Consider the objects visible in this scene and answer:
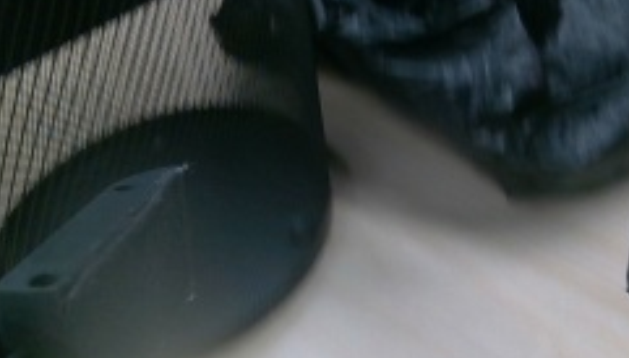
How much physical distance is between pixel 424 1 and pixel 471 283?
8.61 inches

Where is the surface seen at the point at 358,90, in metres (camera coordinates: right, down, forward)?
(0.032, -0.064, 0.403)

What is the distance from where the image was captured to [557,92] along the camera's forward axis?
0.279 metres

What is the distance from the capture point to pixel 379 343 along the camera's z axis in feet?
0.846

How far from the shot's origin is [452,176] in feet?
1.061

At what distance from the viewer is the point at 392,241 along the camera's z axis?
29.9 cm

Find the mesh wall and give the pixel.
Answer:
(71, 16)

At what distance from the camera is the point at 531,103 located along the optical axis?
0.271m

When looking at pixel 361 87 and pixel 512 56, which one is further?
pixel 361 87

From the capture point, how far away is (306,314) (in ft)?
0.908

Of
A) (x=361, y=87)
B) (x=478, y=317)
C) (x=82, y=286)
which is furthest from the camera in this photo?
(x=361, y=87)

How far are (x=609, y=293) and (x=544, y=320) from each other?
1.32 inches

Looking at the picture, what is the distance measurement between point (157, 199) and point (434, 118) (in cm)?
21.3

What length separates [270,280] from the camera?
28.4 centimetres

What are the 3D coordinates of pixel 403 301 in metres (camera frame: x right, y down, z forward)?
(0.043, 0.058, 0.271)

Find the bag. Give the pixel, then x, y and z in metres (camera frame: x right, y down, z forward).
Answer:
(538, 16), at (0.127, -0.092, 0.309)

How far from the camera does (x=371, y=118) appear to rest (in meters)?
0.375

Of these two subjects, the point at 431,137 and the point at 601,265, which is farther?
the point at 431,137

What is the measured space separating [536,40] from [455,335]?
16.2 centimetres
